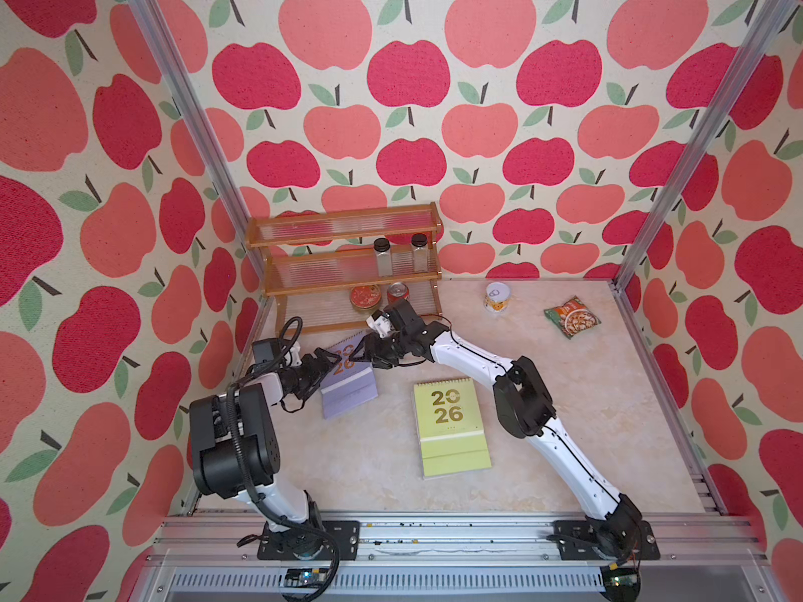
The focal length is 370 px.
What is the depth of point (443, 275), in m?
1.252
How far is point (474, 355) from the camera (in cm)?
71.2
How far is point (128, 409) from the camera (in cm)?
68.0
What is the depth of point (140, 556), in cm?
72.0
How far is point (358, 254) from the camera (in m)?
1.169
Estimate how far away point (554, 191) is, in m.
1.033
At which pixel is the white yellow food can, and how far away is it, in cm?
(497, 293), 111.3 cm
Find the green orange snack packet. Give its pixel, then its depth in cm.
(571, 318), 109.3 cm
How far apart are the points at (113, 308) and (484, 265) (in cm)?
96.0
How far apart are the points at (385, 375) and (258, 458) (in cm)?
54.7
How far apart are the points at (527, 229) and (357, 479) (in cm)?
84.1
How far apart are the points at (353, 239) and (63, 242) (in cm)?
68.5
